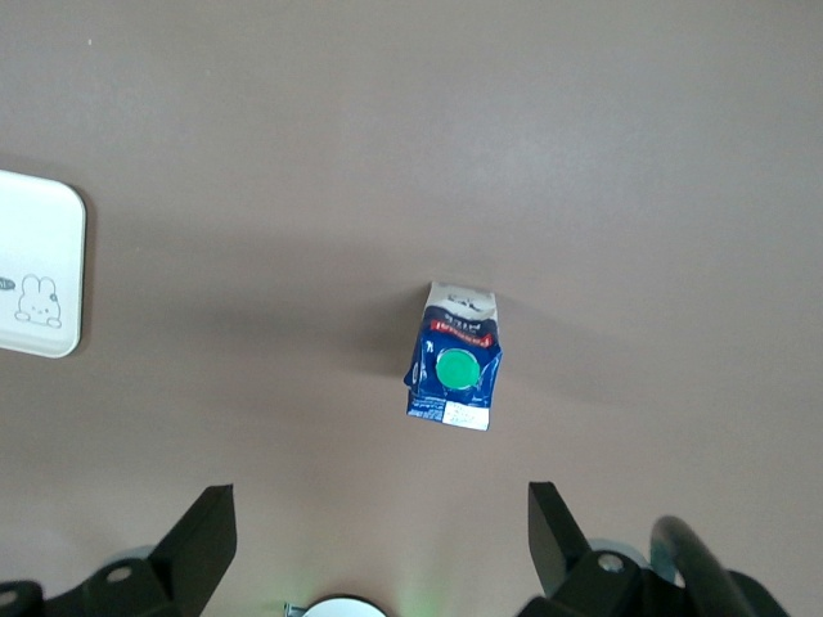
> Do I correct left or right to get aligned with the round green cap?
right
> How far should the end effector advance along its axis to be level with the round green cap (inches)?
~9.3 inches
